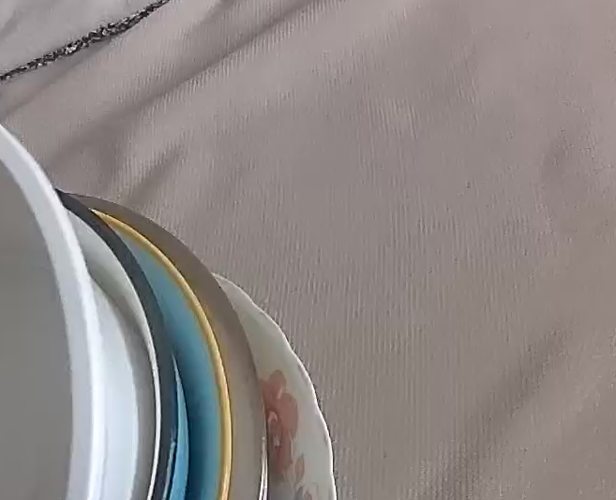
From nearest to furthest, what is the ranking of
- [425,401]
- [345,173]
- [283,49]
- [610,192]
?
[425,401] → [610,192] → [345,173] → [283,49]

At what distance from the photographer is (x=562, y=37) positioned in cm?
30.1

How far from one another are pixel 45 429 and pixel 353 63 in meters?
0.229

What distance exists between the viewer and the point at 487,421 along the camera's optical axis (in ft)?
0.693

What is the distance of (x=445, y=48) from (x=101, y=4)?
0.197 metres

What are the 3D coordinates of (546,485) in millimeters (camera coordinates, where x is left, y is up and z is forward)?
(-75, -67, 197)

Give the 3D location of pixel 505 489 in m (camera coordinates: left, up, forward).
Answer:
(-0.063, -0.069, 0.199)

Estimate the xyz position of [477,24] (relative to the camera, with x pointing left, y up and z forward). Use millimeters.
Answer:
(-83, 107, 314)

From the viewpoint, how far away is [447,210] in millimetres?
258

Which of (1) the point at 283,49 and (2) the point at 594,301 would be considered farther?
(1) the point at 283,49

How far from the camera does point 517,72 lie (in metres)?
0.292

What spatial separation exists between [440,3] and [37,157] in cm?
21.1

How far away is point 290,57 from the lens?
32.2 centimetres

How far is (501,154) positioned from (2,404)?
20.6 centimetres

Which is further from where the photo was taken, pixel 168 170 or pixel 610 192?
pixel 168 170

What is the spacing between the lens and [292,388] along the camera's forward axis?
0.603 feet

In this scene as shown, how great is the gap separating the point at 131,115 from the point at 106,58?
0.174 feet

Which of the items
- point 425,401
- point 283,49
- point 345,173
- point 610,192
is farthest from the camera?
point 283,49

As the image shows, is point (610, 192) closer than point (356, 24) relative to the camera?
Yes

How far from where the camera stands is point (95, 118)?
1.078ft

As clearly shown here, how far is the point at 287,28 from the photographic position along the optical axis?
334 mm

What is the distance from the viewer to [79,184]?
304 millimetres

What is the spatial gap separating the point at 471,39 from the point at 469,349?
0.508ft
